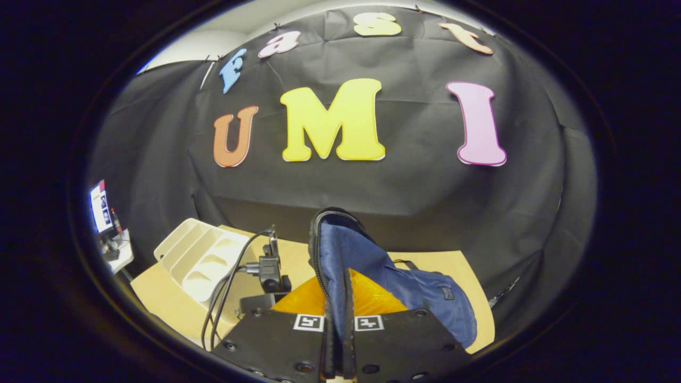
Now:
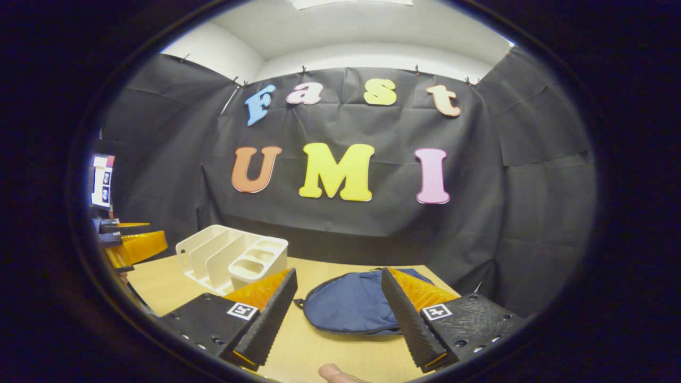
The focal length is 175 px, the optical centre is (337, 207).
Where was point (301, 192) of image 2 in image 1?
[285, 156]
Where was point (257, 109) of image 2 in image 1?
[231, 75]
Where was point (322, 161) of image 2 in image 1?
[306, 110]
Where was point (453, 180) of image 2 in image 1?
[506, 133]
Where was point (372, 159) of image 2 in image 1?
[380, 97]
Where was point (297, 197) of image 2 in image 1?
[282, 163]
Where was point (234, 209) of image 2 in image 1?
[221, 189]
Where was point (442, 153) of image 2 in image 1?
[488, 91]
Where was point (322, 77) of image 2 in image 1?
[299, 25]
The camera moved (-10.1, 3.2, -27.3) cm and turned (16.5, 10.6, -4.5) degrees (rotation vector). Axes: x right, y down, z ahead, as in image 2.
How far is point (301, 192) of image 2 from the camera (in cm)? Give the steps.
Match in image 1: (285, 156)
Lens distortion: too large to triangulate
Depth ≈ 84.5 cm
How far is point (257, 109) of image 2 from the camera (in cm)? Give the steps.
Match in image 1: (231, 75)
Lens distortion: too large to triangulate
Depth ≈ 92.0 cm
